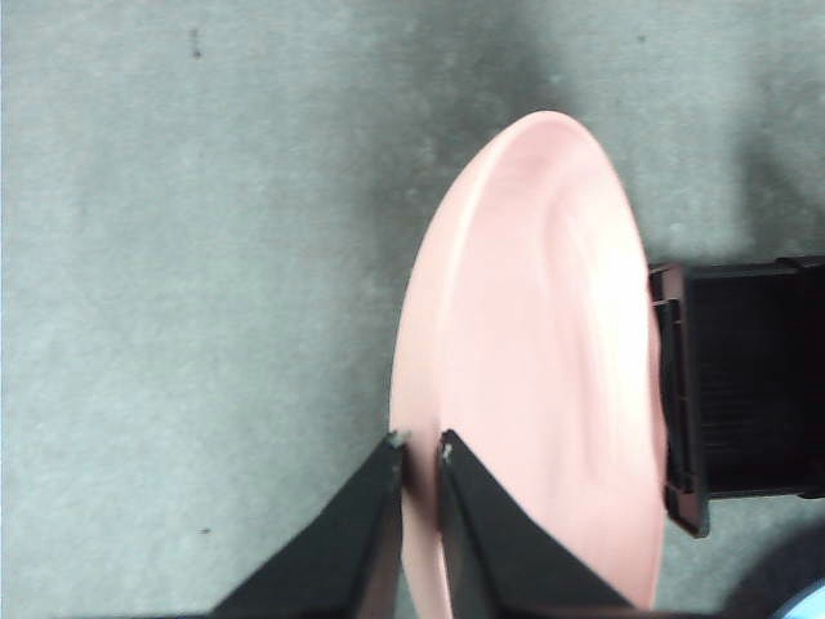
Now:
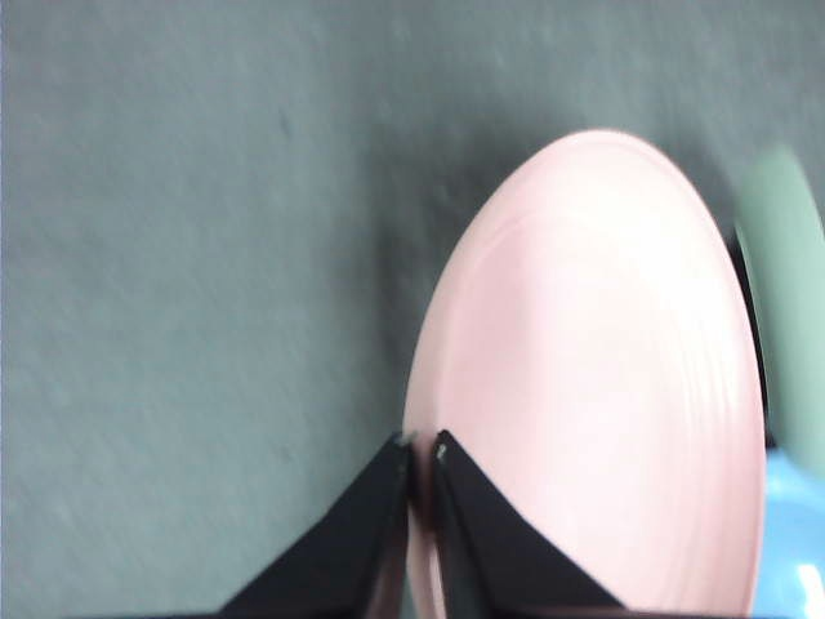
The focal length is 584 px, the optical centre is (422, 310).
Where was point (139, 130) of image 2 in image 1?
[0, 66]
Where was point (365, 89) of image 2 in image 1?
out of view
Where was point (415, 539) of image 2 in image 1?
moved
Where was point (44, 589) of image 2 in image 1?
out of view
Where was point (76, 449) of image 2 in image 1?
out of view
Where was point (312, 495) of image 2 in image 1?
[239, 581]
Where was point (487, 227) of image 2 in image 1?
moved
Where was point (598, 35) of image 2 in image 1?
out of view
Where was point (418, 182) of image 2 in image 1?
[392, 138]
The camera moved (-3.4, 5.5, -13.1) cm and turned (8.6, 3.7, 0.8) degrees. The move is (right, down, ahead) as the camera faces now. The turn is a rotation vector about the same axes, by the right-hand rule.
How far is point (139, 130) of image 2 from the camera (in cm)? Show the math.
In image 1: (0, 66)
Lens distortion: small
Without the rotation = (0, 66) rotated by (-8.6, -3.7, -0.8) degrees = (-40, 160)
Disparity in x = -40 − 139 = -179 px
Pixels from centre = -40 − 422 = -462 px
Depth = (focal length × move right − pixels from centre × move ahead) ÷ disparity = (584 × (-3.4) − (-462) × (-13.1)) ÷ (-179) = (-1985.6 − 6052.2) ÷ (-179) = -8037.8 ÷ (-179) = 44.9 cm
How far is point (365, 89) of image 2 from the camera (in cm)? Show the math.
In image 1: out of view, so can't triangulate
Depth ≈ 46.1 cm
